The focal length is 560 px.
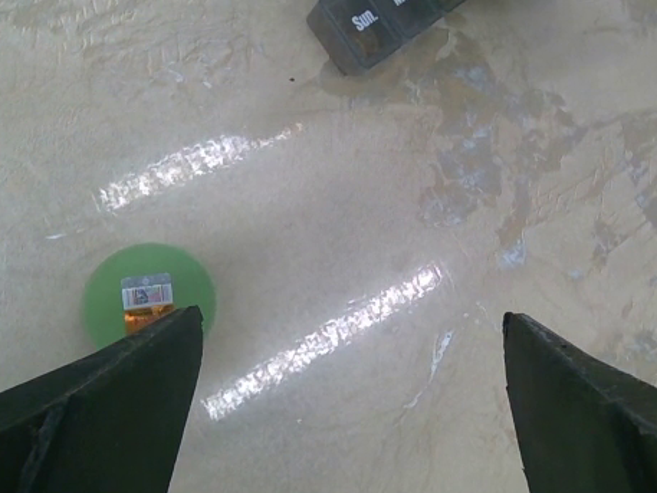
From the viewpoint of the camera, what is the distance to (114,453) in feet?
0.337

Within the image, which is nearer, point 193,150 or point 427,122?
point 193,150

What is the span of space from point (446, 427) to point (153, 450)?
0.201 m

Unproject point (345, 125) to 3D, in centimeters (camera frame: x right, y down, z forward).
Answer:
(0.9, -5.9, 27.5)

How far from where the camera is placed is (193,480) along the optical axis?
0.804 feet

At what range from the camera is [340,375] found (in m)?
0.269

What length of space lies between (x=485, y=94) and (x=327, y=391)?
0.181 meters

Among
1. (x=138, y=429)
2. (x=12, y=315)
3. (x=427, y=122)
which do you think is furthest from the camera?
(x=427, y=122)

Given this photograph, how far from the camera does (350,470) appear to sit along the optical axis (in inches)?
10.60

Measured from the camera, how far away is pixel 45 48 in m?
0.231

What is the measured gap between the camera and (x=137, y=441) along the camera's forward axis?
112 mm

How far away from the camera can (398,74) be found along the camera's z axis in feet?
0.939

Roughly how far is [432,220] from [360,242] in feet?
0.140

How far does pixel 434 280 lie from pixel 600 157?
14.3 centimetres

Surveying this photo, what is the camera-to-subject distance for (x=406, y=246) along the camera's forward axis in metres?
0.284

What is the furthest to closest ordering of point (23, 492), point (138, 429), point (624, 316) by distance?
1. point (624, 316)
2. point (138, 429)
3. point (23, 492)

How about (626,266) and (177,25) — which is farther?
(626,266)

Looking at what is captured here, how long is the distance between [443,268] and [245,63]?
0.141m

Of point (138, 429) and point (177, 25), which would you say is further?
point (177, 25)

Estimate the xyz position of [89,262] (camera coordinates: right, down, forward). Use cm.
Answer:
(-9.5, 0.6, 23.4)

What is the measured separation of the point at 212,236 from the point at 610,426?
0.198 metres

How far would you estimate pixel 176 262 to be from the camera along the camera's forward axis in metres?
0.229

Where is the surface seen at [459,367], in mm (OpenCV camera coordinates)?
(69, 64, 292)
